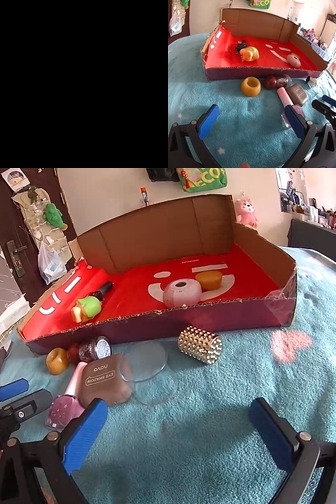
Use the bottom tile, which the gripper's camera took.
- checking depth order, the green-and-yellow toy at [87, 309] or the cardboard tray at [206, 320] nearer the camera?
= cardboard tray
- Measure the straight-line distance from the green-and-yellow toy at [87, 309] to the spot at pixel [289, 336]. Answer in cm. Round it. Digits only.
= 25
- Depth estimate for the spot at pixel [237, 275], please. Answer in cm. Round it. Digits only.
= 24
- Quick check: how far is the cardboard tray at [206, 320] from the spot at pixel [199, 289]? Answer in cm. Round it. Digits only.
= 6
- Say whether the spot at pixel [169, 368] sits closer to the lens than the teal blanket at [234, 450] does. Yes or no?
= no
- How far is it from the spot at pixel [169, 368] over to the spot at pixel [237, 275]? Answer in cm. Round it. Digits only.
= 19
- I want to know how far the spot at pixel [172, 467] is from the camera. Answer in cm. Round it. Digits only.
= 9
